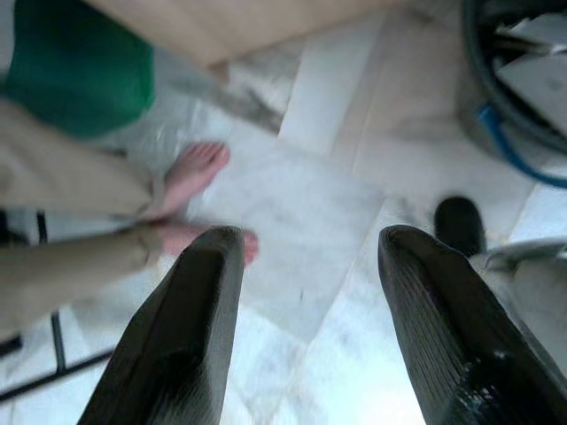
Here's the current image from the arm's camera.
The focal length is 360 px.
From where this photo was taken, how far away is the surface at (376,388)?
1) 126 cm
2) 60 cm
2
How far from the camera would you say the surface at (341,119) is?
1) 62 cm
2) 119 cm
1
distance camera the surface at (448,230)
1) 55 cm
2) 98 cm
1
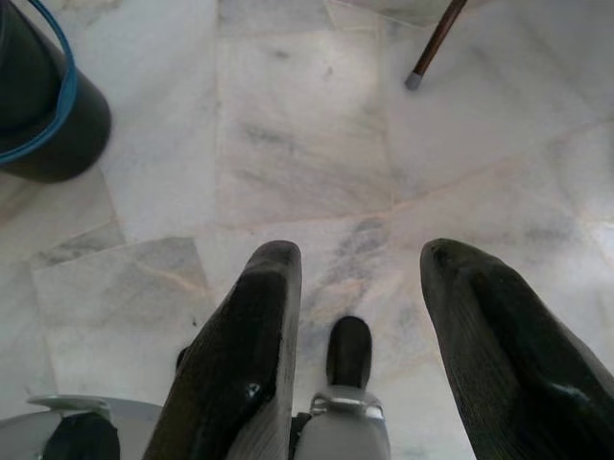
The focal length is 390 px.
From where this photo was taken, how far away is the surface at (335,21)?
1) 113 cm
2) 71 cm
2
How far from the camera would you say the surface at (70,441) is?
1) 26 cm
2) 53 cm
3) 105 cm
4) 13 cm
1
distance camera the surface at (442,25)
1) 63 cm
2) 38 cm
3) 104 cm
1
